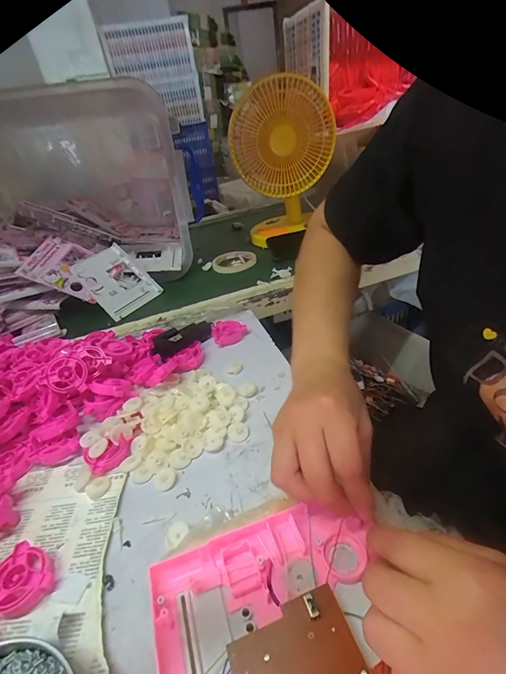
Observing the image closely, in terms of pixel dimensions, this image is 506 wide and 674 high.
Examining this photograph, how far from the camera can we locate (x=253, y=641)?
206mm

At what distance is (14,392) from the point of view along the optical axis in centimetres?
42.4

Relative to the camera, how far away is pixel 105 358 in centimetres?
46.9

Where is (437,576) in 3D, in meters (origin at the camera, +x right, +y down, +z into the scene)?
(0.095, 0.123, 0.177)

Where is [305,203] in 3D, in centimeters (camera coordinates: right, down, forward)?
(13.6, -34.7, 89.4)

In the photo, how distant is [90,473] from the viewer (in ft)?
1.192

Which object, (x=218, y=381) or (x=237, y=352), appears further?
(x=237, y=352)

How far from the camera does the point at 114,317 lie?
0.637m

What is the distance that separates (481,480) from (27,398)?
53.8cm

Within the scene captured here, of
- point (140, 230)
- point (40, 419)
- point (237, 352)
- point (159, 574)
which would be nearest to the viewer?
point (159, 574)

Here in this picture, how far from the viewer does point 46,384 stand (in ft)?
1.406

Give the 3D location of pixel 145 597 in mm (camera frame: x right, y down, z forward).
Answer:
(-84, 206, 272)

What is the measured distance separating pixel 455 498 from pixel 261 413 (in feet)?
0.764

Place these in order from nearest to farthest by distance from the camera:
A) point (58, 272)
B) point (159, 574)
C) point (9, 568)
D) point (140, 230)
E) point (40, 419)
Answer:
point (159, 574), point (9, 568), point (40, 419), point (58, 272), point (140, 230)

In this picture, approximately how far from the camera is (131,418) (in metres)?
0.411

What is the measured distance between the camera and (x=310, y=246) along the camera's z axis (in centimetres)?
42.3

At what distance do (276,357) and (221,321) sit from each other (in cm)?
12.6

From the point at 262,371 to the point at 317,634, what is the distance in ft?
0.954

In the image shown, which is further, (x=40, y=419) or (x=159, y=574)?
(x=40, y=419)

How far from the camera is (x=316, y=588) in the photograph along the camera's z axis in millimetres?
223

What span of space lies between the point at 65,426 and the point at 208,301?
31.0cm

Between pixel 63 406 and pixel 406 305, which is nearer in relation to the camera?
pixel 63 406

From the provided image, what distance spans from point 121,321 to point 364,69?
2218 mm
